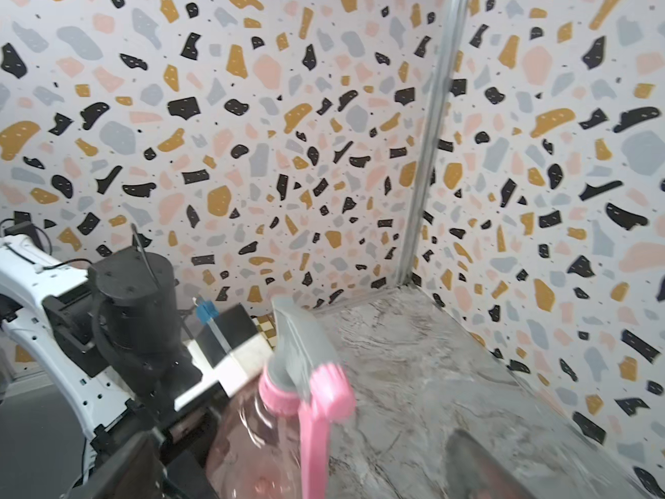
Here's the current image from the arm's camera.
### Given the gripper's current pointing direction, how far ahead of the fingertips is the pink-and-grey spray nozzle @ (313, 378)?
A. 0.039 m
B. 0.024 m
A

